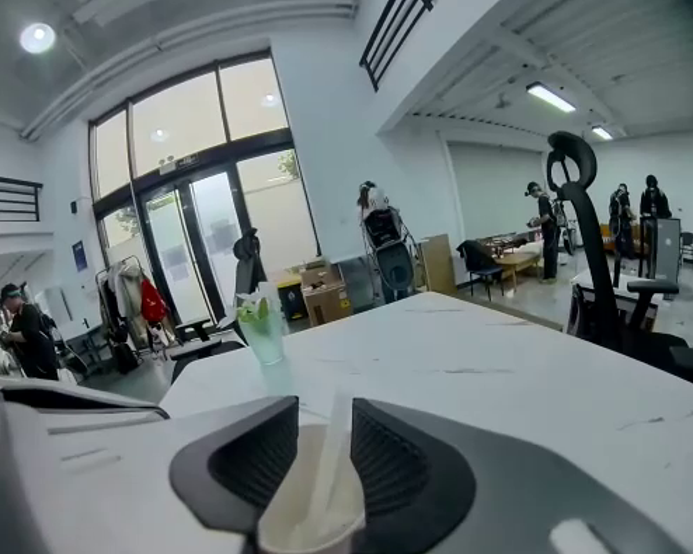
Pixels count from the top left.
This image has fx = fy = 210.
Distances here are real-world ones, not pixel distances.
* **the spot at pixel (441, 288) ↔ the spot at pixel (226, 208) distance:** 3.3 meters
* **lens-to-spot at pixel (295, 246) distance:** 3.0 meters
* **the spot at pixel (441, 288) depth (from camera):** 3.1 meters
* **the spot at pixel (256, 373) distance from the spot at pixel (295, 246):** 2.8 meters
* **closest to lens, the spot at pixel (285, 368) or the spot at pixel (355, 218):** the spot at pixel (285, 368)
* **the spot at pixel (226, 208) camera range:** 2.7 meters
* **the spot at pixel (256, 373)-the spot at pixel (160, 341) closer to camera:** the spot at pixel (256, 373)
